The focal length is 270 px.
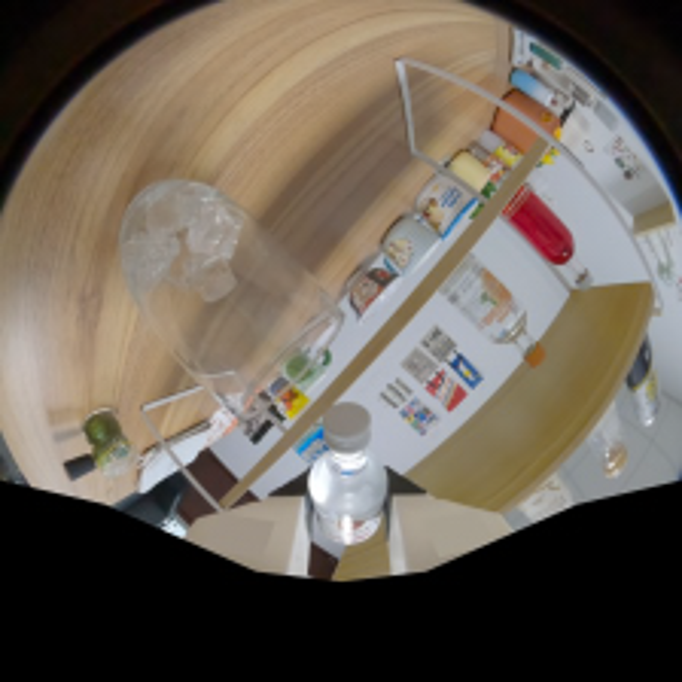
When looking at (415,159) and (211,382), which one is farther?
(415,159)

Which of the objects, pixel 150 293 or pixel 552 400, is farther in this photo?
pixel 552 400

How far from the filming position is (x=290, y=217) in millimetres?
251

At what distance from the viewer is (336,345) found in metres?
2.12

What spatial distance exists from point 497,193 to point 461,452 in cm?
28.0

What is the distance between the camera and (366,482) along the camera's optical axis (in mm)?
98

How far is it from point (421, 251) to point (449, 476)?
0.42m

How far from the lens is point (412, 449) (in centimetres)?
204.3

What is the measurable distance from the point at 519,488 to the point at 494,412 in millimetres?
145

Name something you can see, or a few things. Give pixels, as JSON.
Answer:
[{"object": "ice-filled glass", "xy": [214, 281]}]

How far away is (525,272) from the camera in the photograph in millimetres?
1642

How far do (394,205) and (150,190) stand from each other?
44.0cm

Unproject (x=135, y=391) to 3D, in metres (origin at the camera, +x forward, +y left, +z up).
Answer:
(0.222, 0.225, -0.053)

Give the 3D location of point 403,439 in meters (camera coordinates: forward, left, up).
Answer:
(2.055, -0.513, -0.801)

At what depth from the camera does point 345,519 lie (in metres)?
0.10

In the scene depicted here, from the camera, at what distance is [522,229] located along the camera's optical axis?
6.19 inches

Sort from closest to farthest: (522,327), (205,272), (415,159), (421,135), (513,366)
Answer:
1. (205,272)
2. (522,327)
3. (421,135)
4. (415,159)
5. (513,366)

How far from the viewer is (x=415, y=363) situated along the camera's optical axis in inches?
77.08
